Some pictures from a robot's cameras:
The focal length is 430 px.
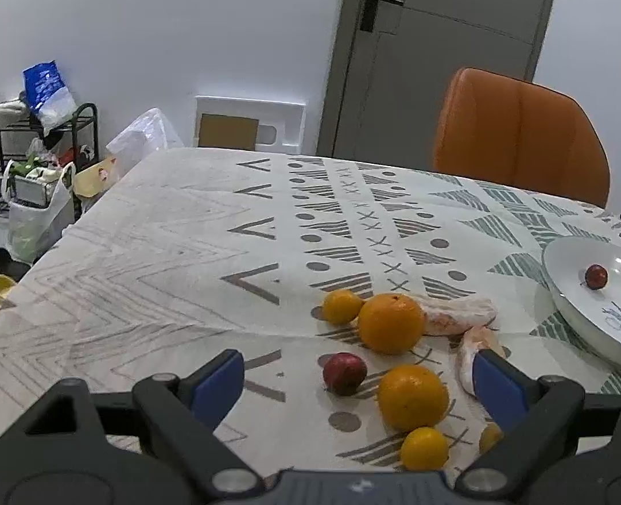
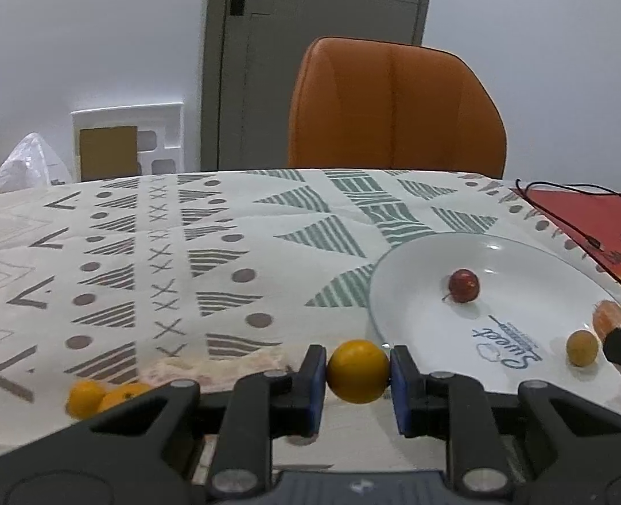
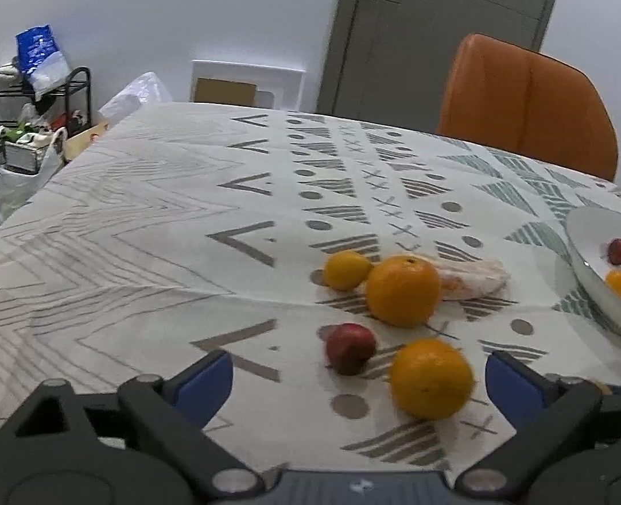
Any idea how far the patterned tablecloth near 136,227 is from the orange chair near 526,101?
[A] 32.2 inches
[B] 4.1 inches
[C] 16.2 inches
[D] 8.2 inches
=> A
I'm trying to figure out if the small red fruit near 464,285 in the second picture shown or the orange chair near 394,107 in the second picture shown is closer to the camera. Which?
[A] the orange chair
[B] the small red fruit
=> B
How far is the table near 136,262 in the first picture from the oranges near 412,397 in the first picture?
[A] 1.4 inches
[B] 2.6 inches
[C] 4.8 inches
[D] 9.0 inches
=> D
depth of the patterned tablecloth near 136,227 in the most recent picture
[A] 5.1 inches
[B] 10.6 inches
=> B
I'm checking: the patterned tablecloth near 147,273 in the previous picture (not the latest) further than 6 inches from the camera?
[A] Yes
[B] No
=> A
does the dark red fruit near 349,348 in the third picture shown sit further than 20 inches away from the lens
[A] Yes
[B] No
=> B
